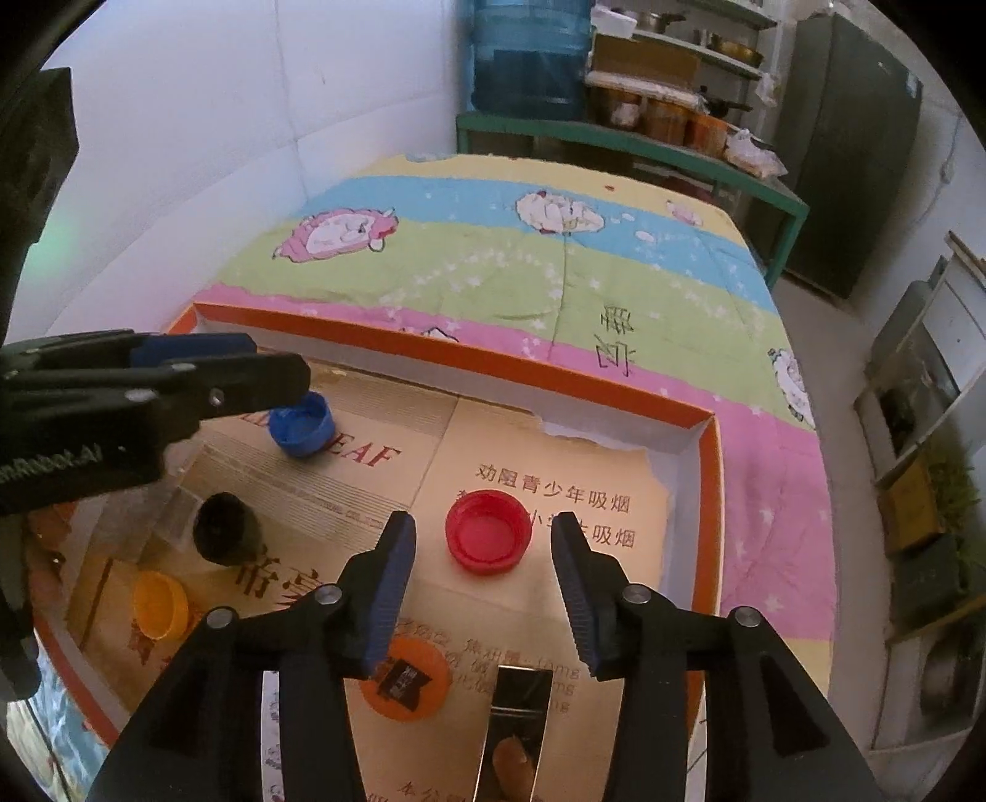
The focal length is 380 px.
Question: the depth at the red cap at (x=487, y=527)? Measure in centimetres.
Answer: About 13.6cm.

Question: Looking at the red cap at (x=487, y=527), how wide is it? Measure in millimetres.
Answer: About 30mm.

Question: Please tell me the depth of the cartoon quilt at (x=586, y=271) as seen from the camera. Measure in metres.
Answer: About 0.252m.

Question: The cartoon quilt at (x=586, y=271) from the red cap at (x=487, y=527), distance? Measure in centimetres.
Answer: About 20.0cm.

